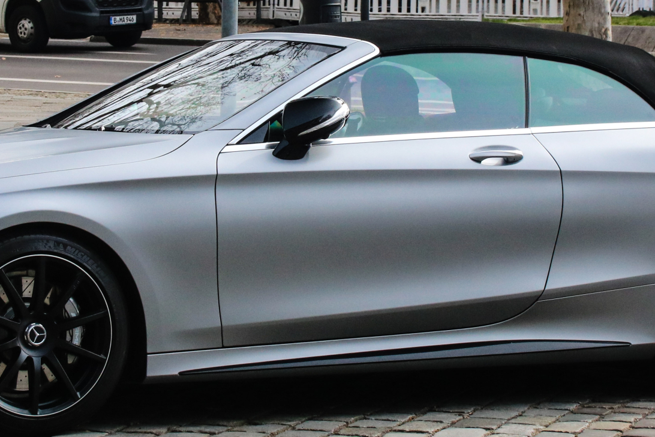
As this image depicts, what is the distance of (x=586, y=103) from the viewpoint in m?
6.45

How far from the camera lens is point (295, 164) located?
588cm

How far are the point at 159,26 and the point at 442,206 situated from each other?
27218mm

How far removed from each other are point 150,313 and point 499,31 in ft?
6.04

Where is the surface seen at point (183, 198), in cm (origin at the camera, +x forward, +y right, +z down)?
(573, -48, -7)

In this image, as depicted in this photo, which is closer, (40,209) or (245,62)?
(40,209)

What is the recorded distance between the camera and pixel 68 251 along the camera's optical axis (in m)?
5.56

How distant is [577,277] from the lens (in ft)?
20.4

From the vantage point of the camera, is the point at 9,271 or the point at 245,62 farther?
the point at 245,62

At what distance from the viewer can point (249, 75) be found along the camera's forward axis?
637 cm

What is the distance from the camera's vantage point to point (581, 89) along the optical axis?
6461 mm

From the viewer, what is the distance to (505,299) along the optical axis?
20.2ft

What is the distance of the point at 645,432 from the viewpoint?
19.3 feet

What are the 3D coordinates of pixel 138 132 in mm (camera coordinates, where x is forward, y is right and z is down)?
(6174, -675, -308)

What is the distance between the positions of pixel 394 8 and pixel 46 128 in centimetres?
2471

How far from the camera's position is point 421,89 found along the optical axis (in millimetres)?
6240

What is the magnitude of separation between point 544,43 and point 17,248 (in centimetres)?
223

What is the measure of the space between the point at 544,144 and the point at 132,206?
61.5 inches

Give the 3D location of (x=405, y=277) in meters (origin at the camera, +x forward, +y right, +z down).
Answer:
(6.00, 0.27, 0.20)

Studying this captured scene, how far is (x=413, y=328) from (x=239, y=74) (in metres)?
1.17
